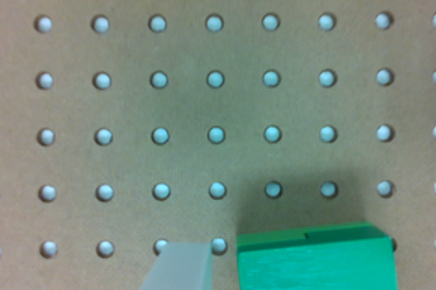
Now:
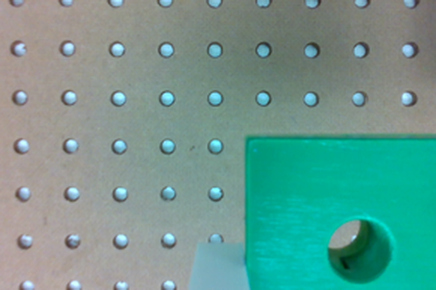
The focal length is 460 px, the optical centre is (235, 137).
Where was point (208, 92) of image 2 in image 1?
[209, 184]
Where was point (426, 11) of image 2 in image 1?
out of view
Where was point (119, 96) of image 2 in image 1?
[106, 190]
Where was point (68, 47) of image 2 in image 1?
[46, 135]
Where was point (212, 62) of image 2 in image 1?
[214, 149]
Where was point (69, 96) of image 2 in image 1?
[48, 191]
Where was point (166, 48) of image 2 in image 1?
[160, 134]
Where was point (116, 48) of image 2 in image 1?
[102, 135]
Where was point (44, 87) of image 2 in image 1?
[18, 182]
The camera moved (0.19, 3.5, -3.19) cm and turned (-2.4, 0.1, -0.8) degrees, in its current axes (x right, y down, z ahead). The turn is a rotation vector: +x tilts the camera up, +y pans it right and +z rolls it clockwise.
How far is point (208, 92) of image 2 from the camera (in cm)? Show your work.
In image 1: (209, 184)
Lens distortion: small
With the camera's turn undone = (209, 184) rotated by (2.4, -0.1, 0.8) degrees = (208, 164)
Parallax in y = 164 − 92 = 72 px
Pixels from centre = 164 − 137 = 27 px
Depth = (focal length × move down − pixels from centre × move ahead) / parallax = (460 × 3.5 − 27 × (-3.19)) / 72 = (1610 − (-86.13)) / 72 = 1696.13 / 72 = 23.6 cm
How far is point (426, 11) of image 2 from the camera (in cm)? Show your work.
In image 1: out of view, so can't triangulate
Depth by eye ≈ 23.4 cm
